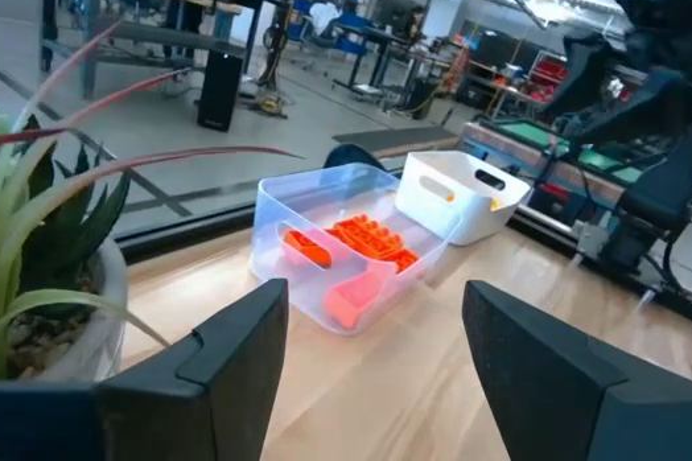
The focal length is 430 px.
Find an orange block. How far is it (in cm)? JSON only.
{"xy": [349, 297], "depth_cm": 33.1}
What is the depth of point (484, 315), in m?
0.10
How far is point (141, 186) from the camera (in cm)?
228.6
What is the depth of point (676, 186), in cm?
53.9
